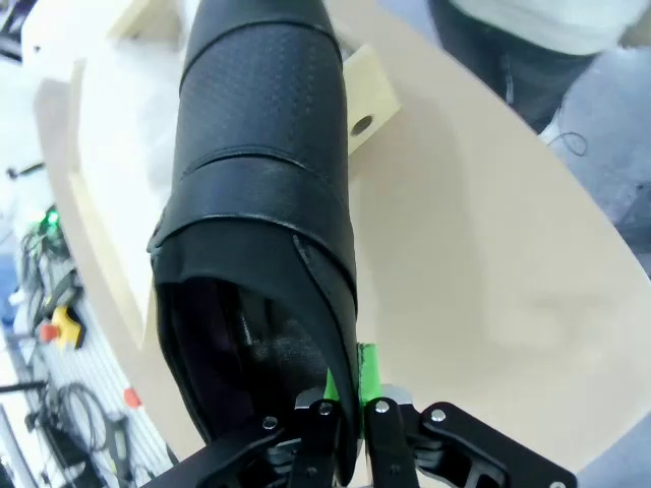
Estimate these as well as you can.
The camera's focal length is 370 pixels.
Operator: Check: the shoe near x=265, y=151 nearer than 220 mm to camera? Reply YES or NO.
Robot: YES
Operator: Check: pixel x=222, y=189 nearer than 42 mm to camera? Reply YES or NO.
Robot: NO
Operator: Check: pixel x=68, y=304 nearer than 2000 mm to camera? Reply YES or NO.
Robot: YES
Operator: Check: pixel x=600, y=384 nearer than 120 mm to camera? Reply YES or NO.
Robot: NO
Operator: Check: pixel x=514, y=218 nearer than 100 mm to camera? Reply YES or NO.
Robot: NO
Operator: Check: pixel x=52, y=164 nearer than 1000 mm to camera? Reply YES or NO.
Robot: YES
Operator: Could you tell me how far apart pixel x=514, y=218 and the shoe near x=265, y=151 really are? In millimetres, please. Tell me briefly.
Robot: ~272 mm
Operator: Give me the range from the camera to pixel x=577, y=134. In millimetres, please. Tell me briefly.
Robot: I'd estimate 991 mm.
